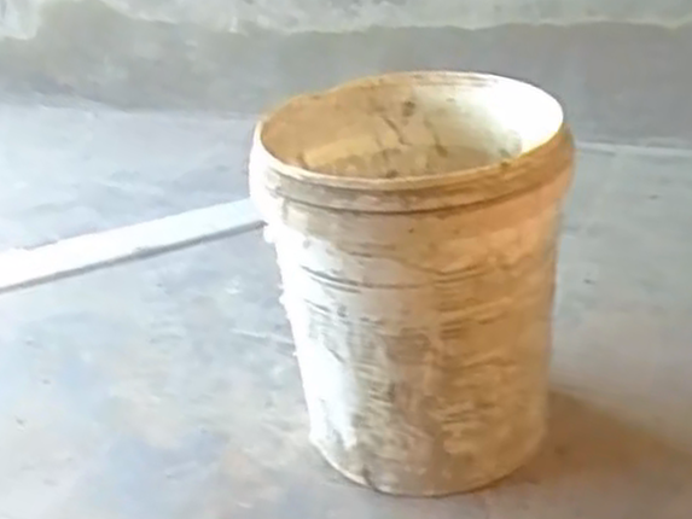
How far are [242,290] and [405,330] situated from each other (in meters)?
0.613

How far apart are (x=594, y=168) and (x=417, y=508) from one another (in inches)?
34.66

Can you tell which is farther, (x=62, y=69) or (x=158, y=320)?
(x=62, y=69)

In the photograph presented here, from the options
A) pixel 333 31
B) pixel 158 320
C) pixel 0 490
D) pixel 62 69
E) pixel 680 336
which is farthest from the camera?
pixel 62 69

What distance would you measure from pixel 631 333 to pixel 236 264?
2.051 feet

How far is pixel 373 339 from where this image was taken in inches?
35.92

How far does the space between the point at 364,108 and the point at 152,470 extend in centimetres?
48.2

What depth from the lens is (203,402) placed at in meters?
1.198

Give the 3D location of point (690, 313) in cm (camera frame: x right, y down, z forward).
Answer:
(45.6, 7.1, 124.8)

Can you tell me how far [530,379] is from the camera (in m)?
0.992

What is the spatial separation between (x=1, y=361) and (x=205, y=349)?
292 millimetres

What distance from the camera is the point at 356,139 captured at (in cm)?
112.7

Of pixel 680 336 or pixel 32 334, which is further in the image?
pixel 32 334

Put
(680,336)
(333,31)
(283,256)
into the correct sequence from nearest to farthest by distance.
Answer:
1. (283,256)
2. (680,336)
3. (333,31)

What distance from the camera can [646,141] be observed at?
1785mm

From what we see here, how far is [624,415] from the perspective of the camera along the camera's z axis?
3.755ft

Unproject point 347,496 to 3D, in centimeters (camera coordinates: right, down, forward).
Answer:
(0.1, 25.5, 102.6)

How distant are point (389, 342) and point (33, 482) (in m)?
0.477

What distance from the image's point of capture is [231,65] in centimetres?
214.6

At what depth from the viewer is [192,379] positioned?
1.255 metres

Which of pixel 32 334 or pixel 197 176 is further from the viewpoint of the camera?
pixel 197 176

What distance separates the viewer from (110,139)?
90.10 inches

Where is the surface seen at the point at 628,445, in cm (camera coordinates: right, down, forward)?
(32.1, 21.2, 107.0)
